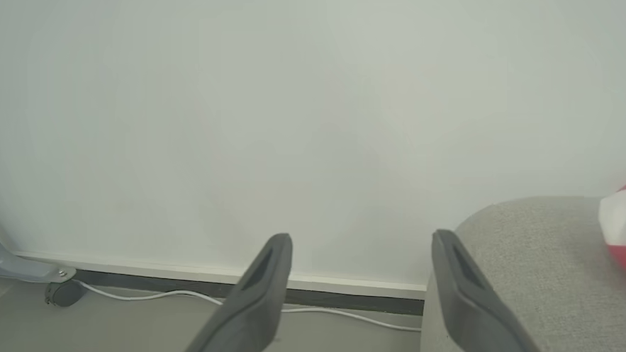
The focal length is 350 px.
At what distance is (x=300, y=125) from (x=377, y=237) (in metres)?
0.23

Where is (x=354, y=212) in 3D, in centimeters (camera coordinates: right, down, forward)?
(6.8, 6.2, 58.1)

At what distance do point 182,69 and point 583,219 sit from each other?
1.739 ft

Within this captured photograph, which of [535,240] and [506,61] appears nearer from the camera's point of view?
[535,240]

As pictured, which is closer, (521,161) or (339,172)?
(521,161)

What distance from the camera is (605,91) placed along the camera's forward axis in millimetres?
391

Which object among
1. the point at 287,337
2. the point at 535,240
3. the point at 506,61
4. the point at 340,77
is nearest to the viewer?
the point at 535,240

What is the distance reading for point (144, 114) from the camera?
59.5 centimetres

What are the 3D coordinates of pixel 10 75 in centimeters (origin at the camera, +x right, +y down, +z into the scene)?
(-49.1, -16.3, 62.8)

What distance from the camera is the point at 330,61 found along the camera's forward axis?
1.553 feet

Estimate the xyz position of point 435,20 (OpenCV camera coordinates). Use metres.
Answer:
(0.145, -0.184, 0.414)

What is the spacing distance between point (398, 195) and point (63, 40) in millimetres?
552

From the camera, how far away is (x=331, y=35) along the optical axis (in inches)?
17.96

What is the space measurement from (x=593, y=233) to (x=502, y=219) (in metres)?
0.08

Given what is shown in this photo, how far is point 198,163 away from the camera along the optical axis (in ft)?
2.02

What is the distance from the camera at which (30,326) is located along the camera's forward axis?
767 mm

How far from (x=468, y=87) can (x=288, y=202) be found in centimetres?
33.4

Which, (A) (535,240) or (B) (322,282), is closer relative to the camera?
(A) (535,240)

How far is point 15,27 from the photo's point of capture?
58.0 centimetres

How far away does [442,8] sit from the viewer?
1.329ft

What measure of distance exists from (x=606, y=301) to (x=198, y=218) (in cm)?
63.2

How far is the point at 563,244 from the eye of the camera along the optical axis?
0.25m

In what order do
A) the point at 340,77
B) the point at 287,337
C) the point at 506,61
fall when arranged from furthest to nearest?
the point at 287,337 > the point at 340,77 > the point at 506,61
